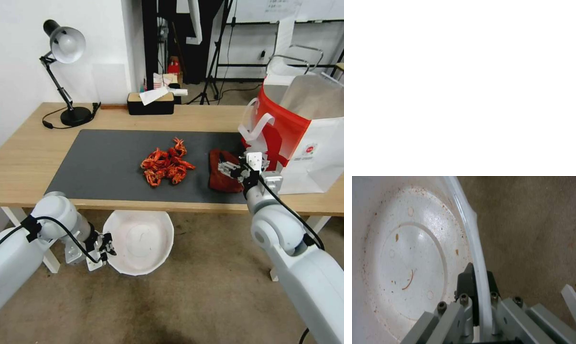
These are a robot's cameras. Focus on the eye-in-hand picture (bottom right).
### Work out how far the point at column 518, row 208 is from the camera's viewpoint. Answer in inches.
25.0

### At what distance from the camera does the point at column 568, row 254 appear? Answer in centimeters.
56.6

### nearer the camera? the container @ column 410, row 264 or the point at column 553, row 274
container @ column 410, row 264

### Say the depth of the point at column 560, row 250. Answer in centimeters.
57.8

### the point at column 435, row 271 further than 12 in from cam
no

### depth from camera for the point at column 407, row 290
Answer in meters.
0.183

